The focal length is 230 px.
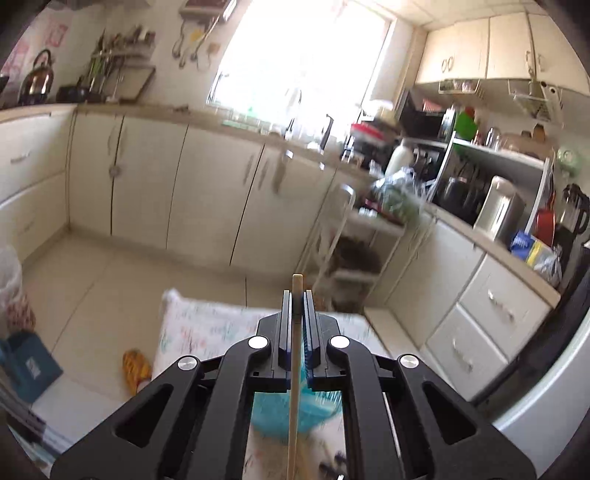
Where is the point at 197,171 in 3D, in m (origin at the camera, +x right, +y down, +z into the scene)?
(-0.443, -0.316, 0.952)

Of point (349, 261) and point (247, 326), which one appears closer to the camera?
point (247, 326)

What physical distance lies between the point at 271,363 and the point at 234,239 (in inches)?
43.83

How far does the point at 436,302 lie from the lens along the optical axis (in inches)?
30.24

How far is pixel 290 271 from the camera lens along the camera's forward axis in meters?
1.293

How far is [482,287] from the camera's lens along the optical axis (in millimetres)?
578

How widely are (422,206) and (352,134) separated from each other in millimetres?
670

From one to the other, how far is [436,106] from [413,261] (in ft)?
3.828

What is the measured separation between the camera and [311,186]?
3.167 ft

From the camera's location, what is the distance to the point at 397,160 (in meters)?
1.133

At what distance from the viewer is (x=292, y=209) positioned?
112.0 centimetres

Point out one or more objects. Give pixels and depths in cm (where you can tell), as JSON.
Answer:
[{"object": "pale wooden chopstick", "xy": [293, 387]}, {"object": "teal cut-out basket", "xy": [317, 410]}, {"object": "yellow slipper", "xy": [136, 369], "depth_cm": 48.8}]

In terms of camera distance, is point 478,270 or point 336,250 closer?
point 478,270

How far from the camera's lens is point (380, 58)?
1.277 m

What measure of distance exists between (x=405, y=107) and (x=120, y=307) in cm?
192.8

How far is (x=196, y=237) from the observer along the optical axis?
3.612 ft

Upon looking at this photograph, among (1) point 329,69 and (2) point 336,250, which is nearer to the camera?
(2) point 336,250

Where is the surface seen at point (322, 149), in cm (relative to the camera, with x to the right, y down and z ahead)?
(19.2, -60.0, 142.2)
